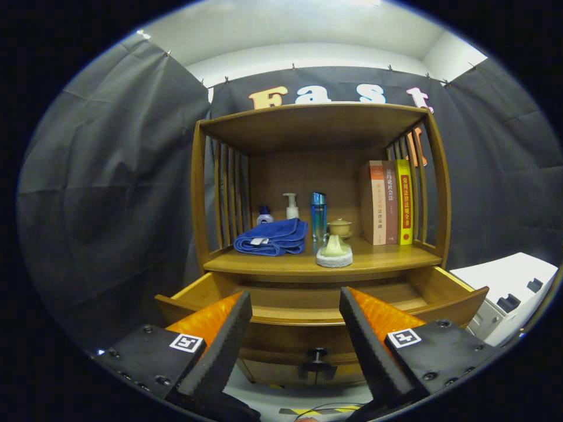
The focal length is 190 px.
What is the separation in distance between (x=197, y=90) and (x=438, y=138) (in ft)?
4.848

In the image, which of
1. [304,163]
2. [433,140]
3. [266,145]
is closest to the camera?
[433,140]

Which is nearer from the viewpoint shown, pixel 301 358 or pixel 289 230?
pixel 301 358

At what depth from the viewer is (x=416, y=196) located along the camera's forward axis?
0.453 m

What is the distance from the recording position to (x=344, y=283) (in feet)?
1.585

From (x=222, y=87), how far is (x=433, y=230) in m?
1.957

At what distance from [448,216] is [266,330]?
428mm

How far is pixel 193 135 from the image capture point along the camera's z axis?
3.500 feet

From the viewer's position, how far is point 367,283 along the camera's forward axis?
46.1 centimetres

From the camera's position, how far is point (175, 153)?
0.930 m

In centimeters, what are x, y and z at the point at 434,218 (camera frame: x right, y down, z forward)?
(93.3, 4.0, 90.6)

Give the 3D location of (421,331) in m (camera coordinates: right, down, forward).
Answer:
(0.064, 0.064, 0.053)

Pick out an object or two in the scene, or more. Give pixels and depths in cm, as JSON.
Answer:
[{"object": "blue cap", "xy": [264, 216], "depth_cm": 72.9}, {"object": "folded blue towel", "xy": [271, 238], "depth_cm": 51.3}, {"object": "tall blue bottle", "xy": [318, 216], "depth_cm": 67.6}, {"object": "white pump bottle", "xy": [290, 207], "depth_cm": 72.2}, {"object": "wooden countertop", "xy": [383, 257], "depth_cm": 39.3}, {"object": "wooden cabinet", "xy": [318, 193], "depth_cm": 66.8}]

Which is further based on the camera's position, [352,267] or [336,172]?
[336,172]

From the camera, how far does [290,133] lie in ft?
1.800

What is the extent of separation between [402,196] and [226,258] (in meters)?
0.530

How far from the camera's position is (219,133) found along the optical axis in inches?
19.81

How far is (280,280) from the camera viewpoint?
20.72 inches
